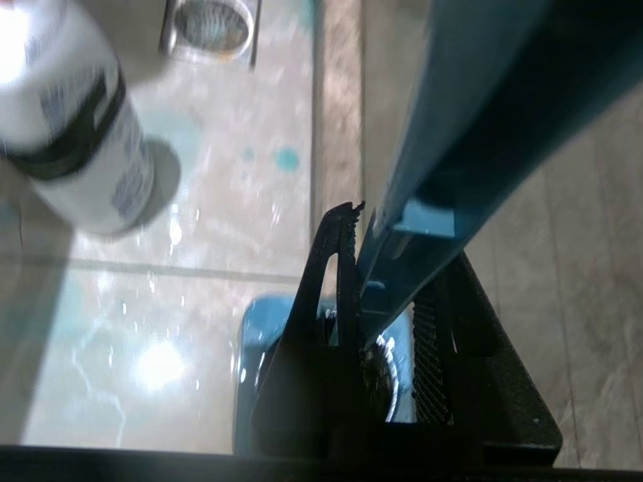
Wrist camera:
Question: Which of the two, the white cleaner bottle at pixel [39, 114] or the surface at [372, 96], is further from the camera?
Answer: The surface at [372, 96]

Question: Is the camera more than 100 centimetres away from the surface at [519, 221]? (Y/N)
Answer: N

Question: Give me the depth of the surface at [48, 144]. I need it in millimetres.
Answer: 263 millimetres

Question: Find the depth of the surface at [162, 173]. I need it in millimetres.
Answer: 446 millimetres

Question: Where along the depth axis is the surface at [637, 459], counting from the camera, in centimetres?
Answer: 42.5 centimetres

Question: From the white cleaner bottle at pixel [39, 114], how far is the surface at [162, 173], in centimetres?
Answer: 20.4 centimetres

